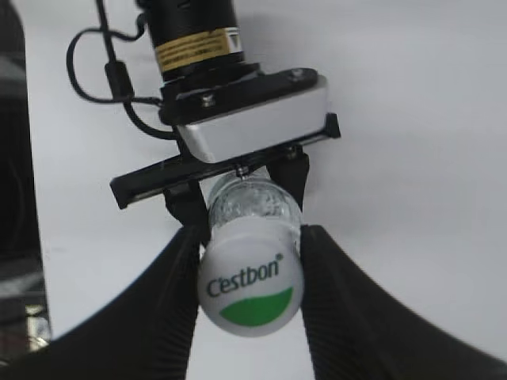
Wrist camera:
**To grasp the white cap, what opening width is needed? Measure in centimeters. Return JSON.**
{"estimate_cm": 2.8}

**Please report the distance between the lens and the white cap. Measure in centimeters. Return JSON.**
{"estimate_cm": 10.2}

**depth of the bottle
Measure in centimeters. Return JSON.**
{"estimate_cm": 22.8}

